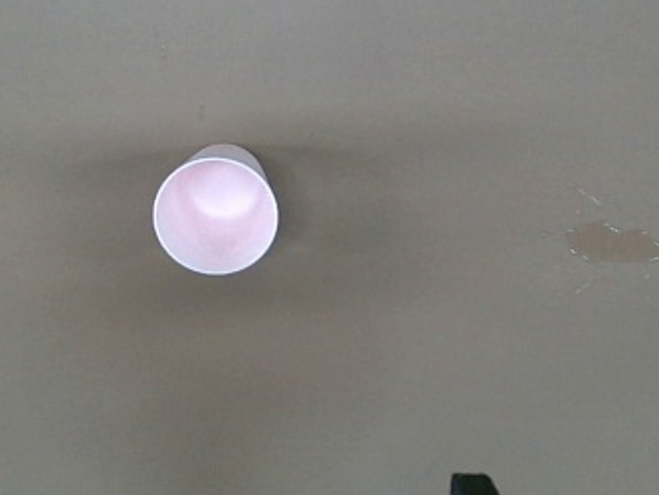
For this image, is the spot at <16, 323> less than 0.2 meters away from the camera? No
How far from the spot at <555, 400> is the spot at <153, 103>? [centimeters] 38.7 centimeters
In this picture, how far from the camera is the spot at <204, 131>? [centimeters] 53.1 centimeters
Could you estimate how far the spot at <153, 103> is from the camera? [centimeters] 52.0 centimeters
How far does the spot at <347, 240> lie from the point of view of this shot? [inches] 22.3 inches
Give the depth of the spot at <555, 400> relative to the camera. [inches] 24.7 inches
